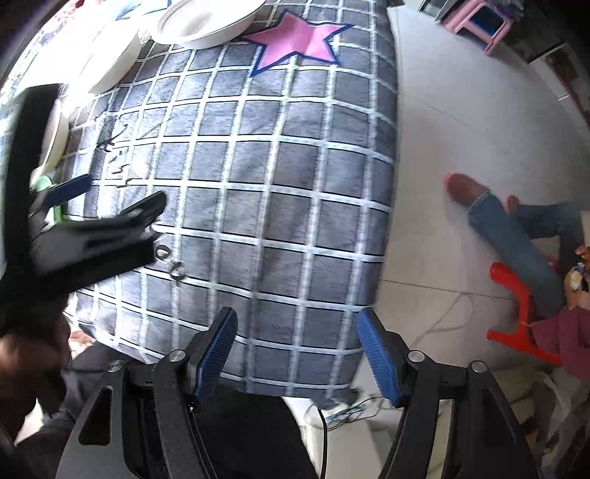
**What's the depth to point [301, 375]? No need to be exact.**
around 193 millimetres

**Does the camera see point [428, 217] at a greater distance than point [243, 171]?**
yes

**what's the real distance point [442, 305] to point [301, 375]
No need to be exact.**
around 886 millimetres

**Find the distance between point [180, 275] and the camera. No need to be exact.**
around 182 millimetres

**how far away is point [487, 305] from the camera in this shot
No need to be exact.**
around 815 millimetres

